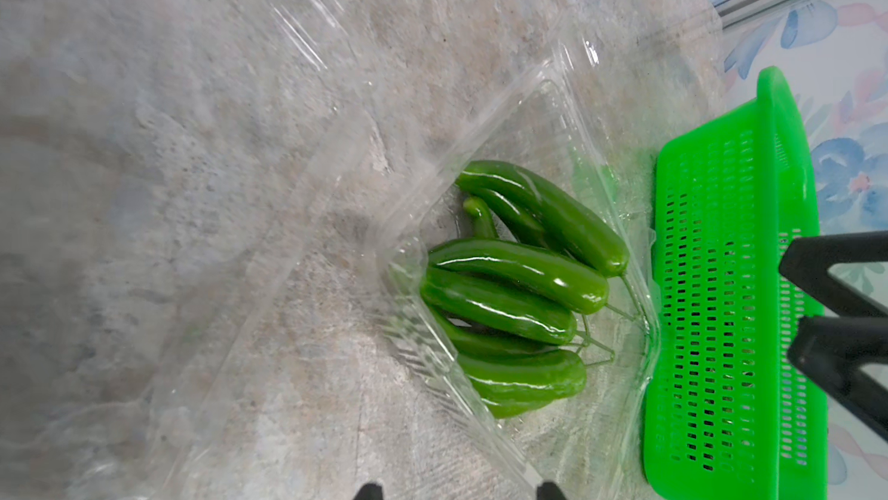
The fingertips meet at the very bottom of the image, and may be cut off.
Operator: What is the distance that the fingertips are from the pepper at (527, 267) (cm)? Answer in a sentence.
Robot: That's about 10.5 centimeters.
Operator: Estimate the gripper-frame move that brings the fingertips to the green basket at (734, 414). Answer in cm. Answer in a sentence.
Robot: The gripper should go 18.9 centimeters to the right, 12.0 centimeters down and 14.2 centimeters forward.
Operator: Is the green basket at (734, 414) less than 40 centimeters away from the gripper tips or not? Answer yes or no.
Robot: yes
